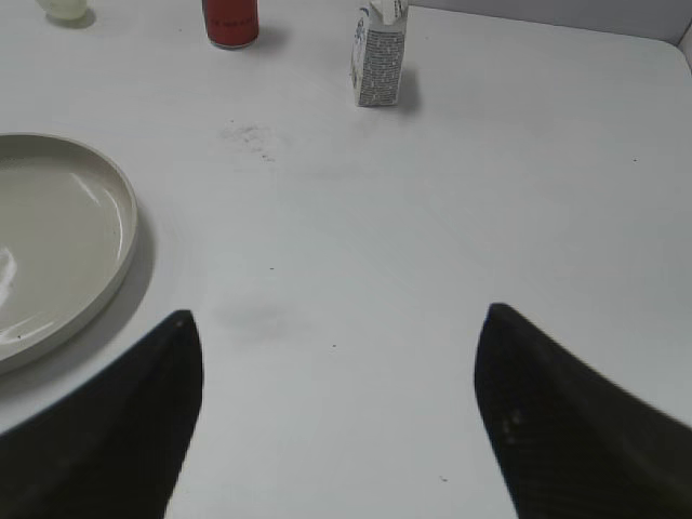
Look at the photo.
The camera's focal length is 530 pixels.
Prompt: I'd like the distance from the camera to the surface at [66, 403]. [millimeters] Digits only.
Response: 81

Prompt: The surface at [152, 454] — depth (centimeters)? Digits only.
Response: 9.3

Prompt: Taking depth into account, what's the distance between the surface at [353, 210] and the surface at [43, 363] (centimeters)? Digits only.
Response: 24.5

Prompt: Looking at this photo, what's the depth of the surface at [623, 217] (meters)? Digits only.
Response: 0.429

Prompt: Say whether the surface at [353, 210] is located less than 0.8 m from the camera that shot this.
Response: yes

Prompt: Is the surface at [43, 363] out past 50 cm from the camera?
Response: no

